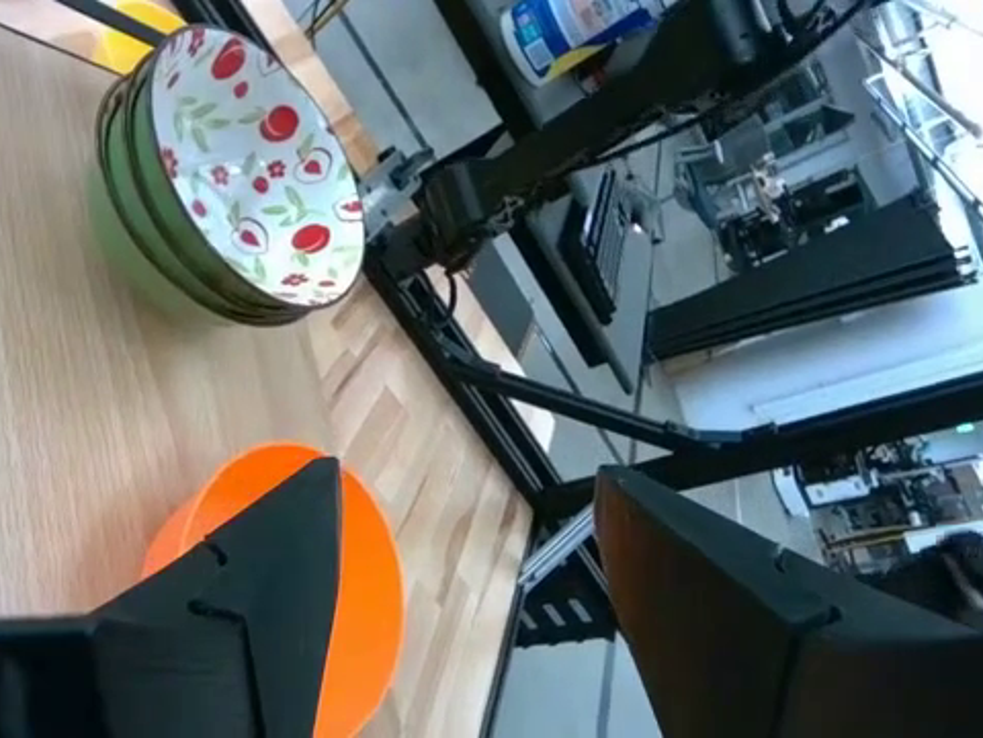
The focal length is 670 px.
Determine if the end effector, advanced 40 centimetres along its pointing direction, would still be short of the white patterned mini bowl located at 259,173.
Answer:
no
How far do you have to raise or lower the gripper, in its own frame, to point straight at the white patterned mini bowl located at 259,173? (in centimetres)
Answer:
It's 3.8 centimetres up.
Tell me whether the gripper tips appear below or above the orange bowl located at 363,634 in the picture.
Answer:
The gripper tips appear above the orange bowl located at 363,634 in the picture.
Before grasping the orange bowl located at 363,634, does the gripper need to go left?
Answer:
yes
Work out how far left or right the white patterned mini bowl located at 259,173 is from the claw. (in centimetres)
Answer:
8.6 centimetres to the left to line up with the white patterned mini bowl located at 259,173.
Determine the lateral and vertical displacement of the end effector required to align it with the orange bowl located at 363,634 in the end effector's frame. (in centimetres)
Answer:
The sideways and vertical offset from the gripper's axis to the orange bowl located at 363,634 is 3.6 centimetres to the left and 16.2 centimetres down.
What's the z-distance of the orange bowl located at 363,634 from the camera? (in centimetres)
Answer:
I'd estimate 30.7 centimetres.
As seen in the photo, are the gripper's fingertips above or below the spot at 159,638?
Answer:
The gripper's fingertips appear above the spot at 159,638 in the photo.
